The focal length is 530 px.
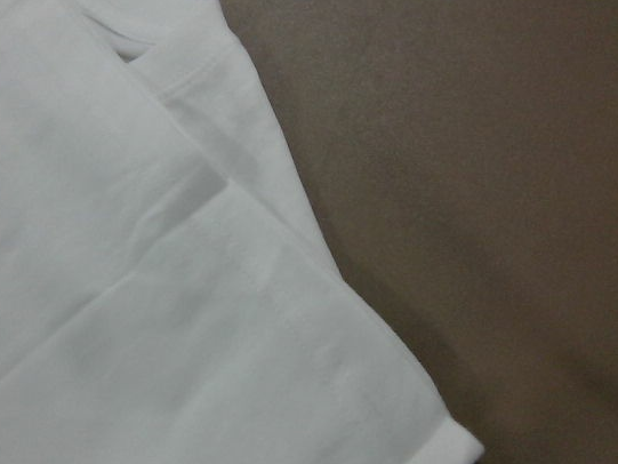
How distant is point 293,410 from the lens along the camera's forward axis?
171mm

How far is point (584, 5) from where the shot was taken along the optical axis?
19.4cm

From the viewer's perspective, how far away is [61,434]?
181 millimetres

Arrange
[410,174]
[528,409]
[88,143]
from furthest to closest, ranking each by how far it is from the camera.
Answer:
[88,143] → [410,174] → [528,409]

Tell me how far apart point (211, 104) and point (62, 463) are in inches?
5.52

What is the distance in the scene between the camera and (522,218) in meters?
0.18

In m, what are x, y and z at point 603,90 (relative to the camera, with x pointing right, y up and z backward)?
(0.102, 0.049, -0.184)

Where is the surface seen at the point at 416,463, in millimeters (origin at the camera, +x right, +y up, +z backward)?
(32, -69, -160)

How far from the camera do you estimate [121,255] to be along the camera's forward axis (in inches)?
7.67

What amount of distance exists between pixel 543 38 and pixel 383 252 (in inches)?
3.90

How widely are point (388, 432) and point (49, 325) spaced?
12.6 cm

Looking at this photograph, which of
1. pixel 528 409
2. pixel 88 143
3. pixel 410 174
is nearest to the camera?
pixel 528 409

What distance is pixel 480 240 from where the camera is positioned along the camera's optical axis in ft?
0.58

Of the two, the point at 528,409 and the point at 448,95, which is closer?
the point at 528,409

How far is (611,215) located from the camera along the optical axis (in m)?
0.17

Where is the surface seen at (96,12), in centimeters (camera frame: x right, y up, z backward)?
(-9.7, 10.0, -23.5)

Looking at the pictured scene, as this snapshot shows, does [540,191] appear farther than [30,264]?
No

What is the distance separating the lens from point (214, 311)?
0.603 ft

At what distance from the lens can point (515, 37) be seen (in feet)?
0.64

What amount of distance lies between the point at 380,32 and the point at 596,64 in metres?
0.08

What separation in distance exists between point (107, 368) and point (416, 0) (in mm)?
181

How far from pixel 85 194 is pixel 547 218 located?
0.553ft

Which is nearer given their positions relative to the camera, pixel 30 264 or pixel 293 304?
pixel 293 304
